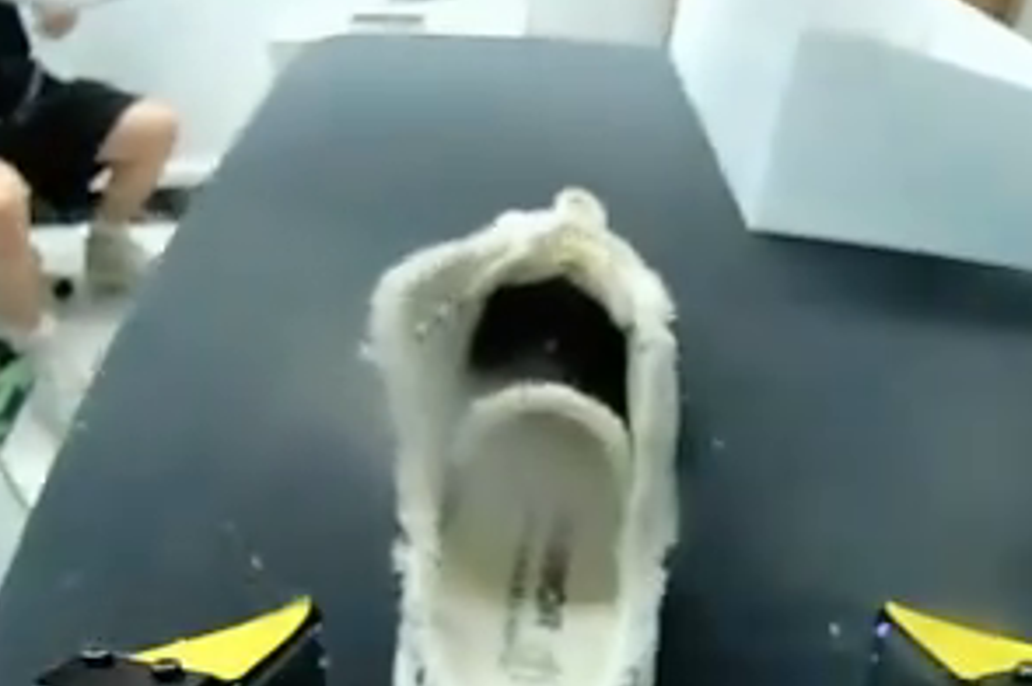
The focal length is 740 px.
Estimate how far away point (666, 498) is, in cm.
20.8
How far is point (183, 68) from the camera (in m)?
1.479
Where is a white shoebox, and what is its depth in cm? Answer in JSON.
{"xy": [921, 124], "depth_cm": 42.4}
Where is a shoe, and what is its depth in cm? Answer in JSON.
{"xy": [526, 533], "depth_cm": 23.6}
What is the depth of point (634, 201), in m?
0.481
